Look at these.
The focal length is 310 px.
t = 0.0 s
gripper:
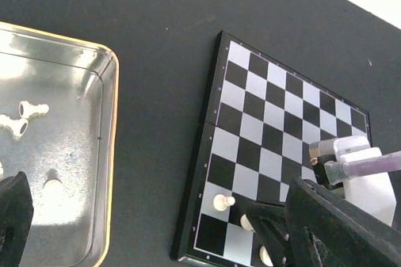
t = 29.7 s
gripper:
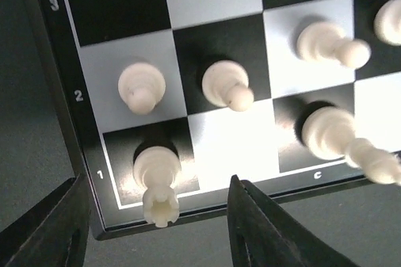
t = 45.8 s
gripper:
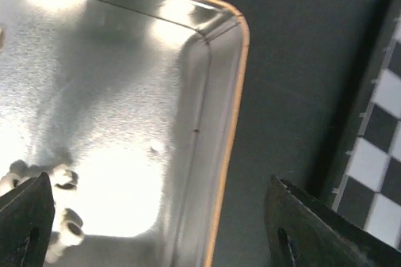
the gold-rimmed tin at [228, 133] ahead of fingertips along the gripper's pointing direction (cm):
7
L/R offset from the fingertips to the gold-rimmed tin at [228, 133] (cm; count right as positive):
+4
